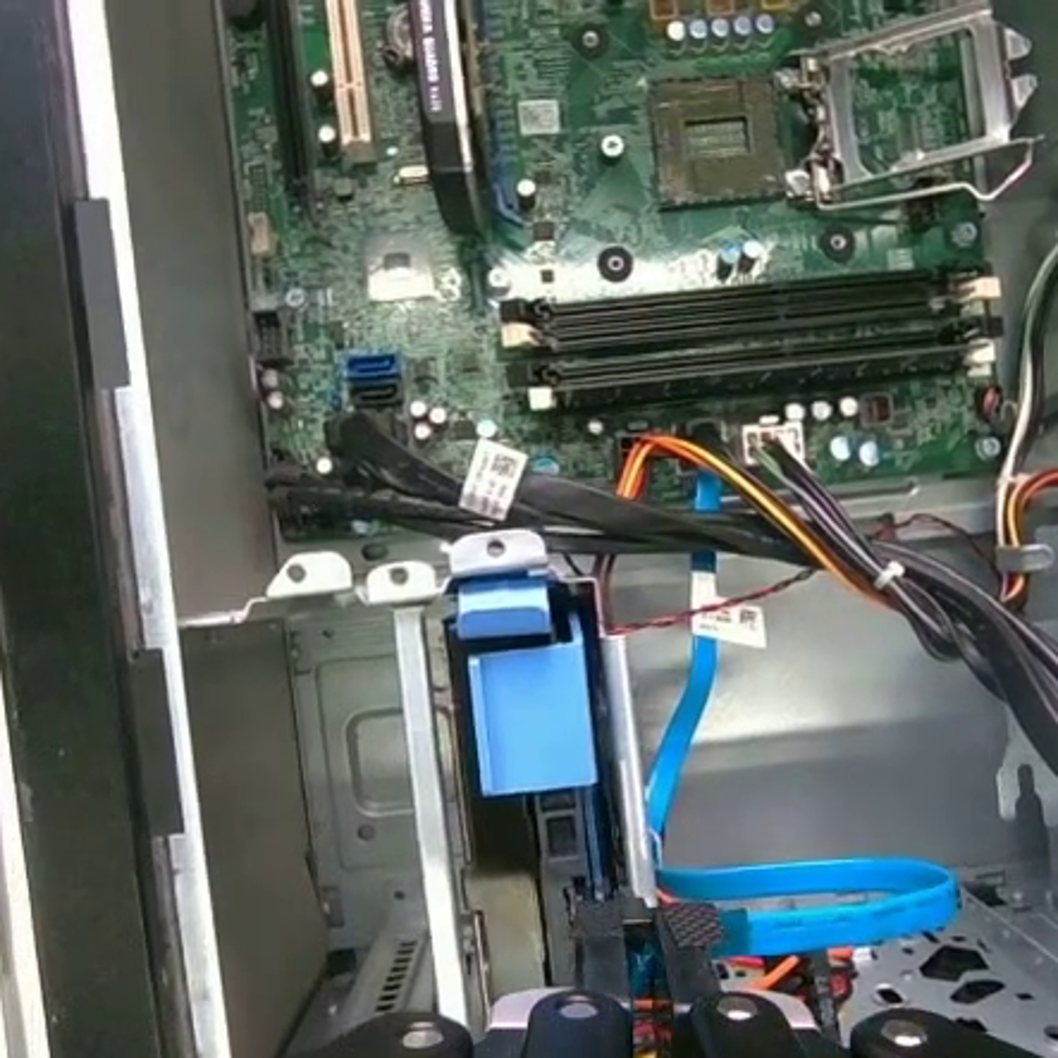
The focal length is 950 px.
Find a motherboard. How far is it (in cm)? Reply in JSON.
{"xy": [555, 228], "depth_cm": 31.1}
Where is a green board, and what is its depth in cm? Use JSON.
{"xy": [364, 273], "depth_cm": 30.8}
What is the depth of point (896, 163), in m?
0.303
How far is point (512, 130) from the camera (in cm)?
31.0
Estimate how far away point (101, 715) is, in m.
0.153
